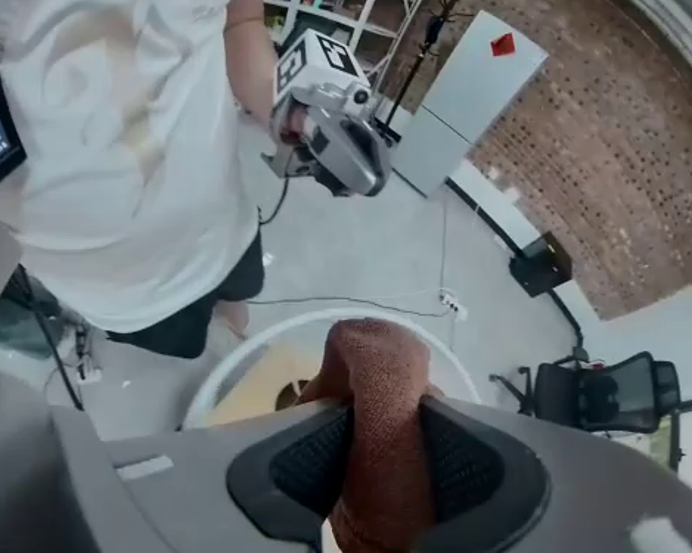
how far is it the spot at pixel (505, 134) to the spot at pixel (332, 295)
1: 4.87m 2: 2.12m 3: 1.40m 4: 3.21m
2

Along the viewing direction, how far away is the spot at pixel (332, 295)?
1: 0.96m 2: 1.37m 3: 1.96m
2

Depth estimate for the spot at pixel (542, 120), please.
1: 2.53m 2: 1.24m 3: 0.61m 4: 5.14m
2

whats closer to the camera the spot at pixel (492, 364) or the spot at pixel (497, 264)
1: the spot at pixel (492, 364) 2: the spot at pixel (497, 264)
1

